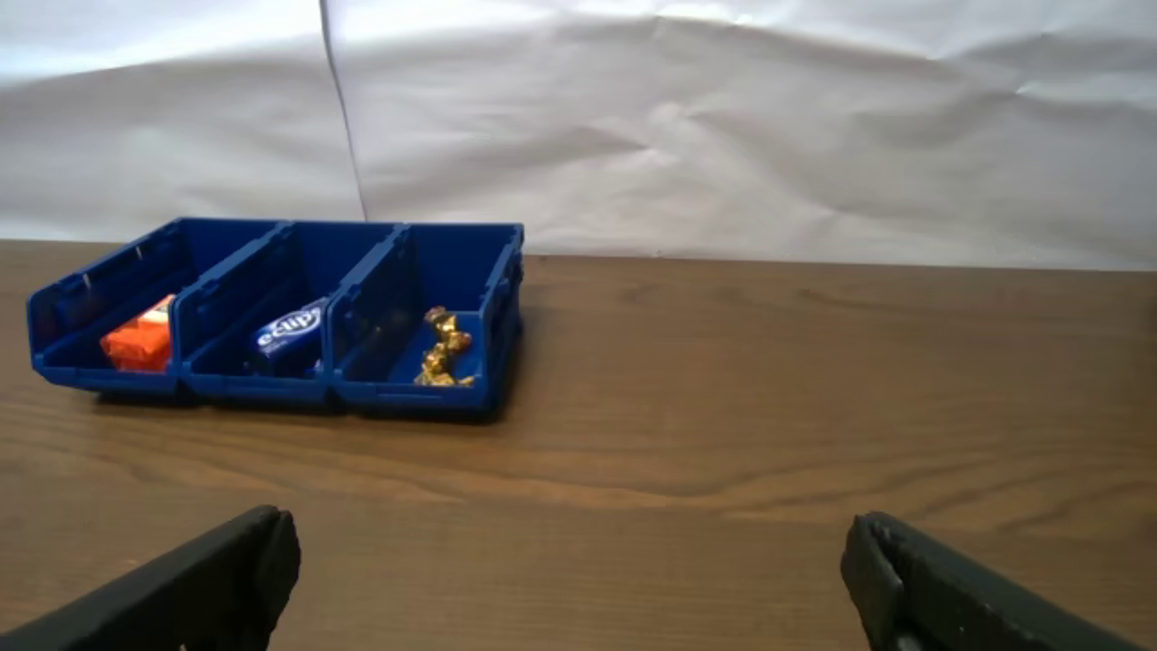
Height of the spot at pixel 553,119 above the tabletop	0.139 m
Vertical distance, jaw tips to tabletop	0.171 m
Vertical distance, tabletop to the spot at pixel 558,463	0.000 m
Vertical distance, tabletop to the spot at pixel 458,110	0.147 m
